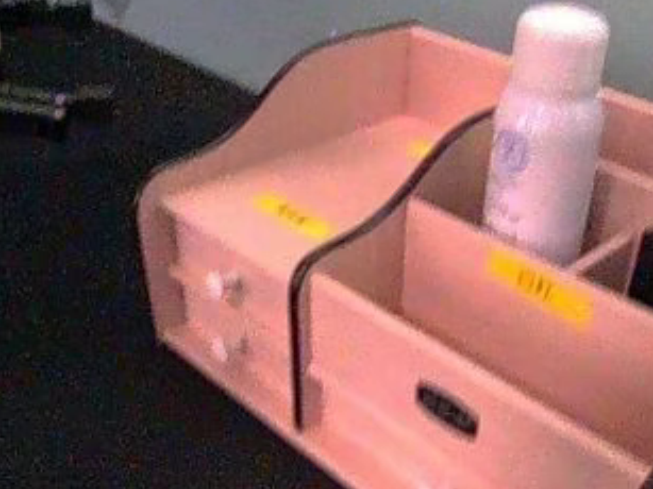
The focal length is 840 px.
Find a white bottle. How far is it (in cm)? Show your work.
Position in the image: (547, 135)
Edge pixels: (529, 249), (566, 5)
Size in the image = sqrt((566 - 529)**2 + (249 - 5)**2) = 247 px
True size ~ 9.7 cm
Distance = focal length * true size / size in the image = 840 * 9.7 / 247 = 33.0 cm
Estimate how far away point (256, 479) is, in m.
0.367
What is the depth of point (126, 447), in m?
0.378
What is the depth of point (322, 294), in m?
0.340
